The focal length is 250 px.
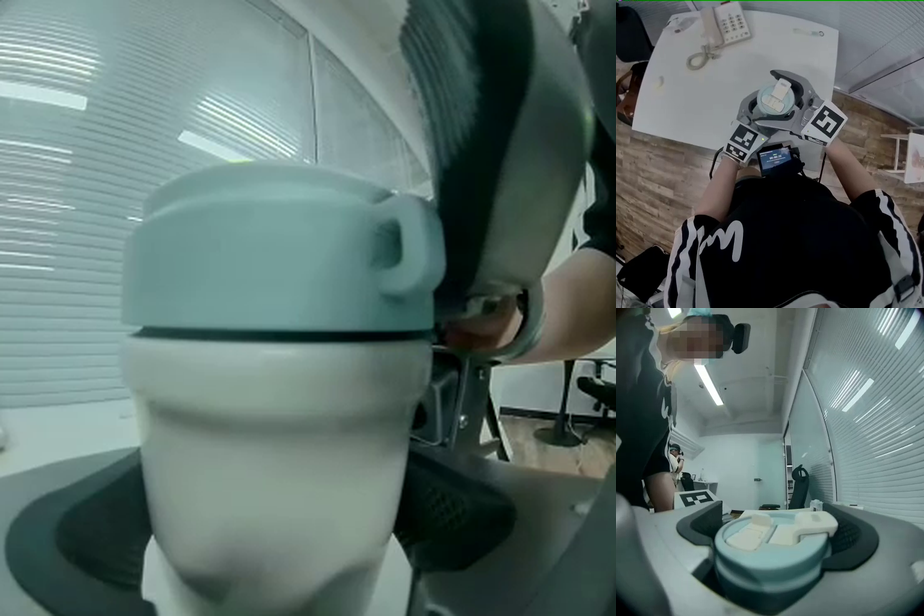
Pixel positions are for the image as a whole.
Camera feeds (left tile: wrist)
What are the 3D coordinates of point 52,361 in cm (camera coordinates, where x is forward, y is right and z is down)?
(29.7, -44.4, 8.7)

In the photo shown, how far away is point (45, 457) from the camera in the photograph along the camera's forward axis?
0.521 feet

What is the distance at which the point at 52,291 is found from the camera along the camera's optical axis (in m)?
0.303

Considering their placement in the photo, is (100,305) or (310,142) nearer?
(100,305)

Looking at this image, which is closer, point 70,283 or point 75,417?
point 75,417

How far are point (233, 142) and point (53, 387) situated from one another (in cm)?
71.9

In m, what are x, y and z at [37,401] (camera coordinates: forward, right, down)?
(0.266, -0.466, 0.157)

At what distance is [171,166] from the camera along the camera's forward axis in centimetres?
47.7

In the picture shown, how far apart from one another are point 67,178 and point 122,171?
0.365ft

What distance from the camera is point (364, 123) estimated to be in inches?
49.27

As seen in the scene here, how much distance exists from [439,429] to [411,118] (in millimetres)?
2792

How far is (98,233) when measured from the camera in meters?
0.368

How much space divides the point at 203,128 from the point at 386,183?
3.681 feet

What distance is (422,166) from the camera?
213.9 centimetres

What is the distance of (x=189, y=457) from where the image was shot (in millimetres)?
42

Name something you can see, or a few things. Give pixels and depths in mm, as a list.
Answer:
- white travel cup (266,473): 41 mm

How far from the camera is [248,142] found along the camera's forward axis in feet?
2.102

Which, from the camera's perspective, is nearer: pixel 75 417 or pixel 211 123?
pixel 75 417
